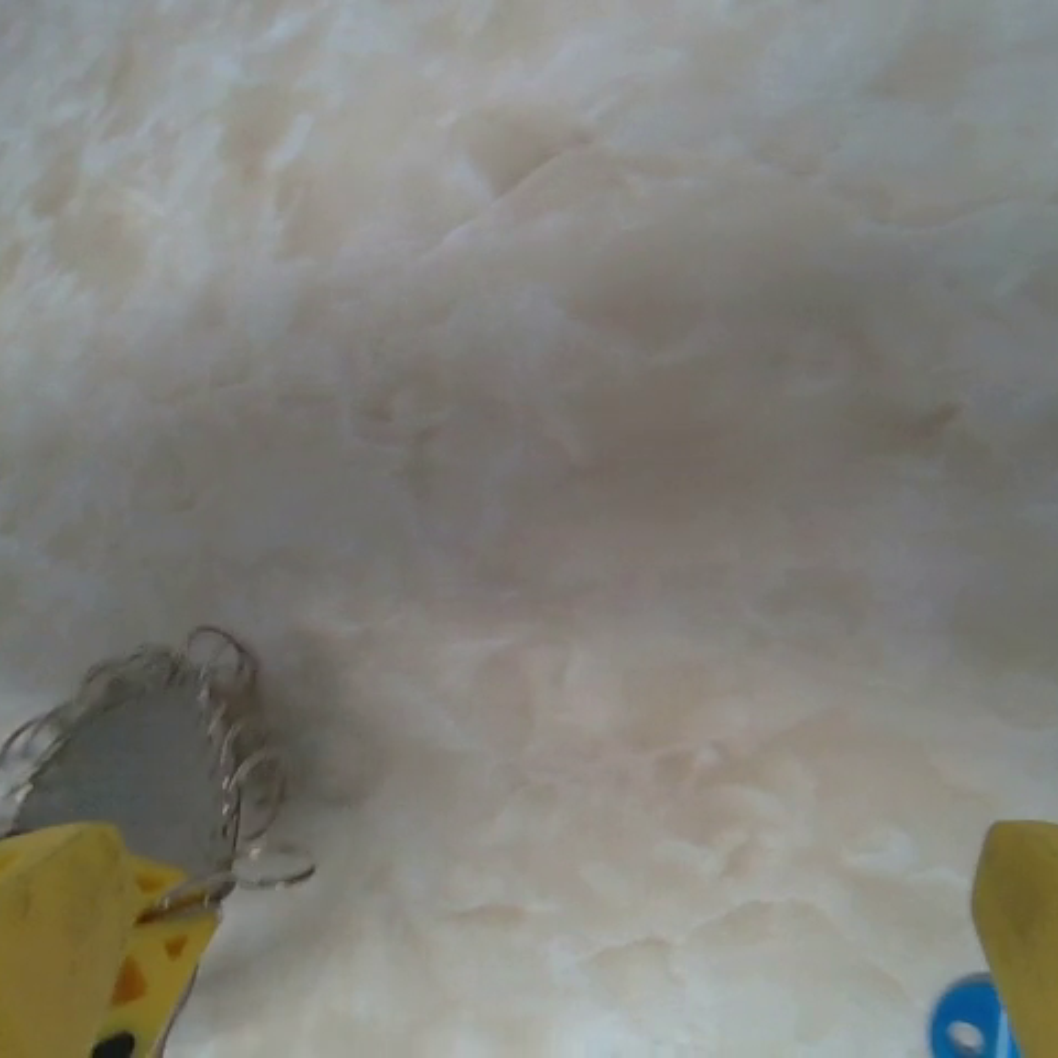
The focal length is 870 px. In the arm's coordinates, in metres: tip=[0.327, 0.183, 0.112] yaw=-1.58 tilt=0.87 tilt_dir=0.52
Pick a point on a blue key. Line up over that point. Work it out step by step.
Blue key: pixel (968, 1026)
Going straight down, the gripper lands at: (805, 824)
Error right in the image ≈ 0.027 m
Error up in the image ≈ -0.035 m
Image right, in the arm's axes = (cos(yaw), sin(yaw)) = (cos(-1.58), sin(-1.58)) = (-0.009, -1.000)
Image up, in the arm's axes = (-sin(yaw), cos(yaw)) = (1.000, -0.009)
Move = error right · image right + error up · image up = 0.027 · (-0.009, -1.000) + (-0.035) · (1.000, -0.009) = (-0.035, -0.027) m
Goal = tip + move = (0.327, 0.183) + (-0.035, -0.027) = (0.292, 0.156) m
Length of the move = √((-0.035)² + (-0.027)²) = 0.044 m
Already lined up (within 0.02 m)? 0.044 ≥ 0.02, so no
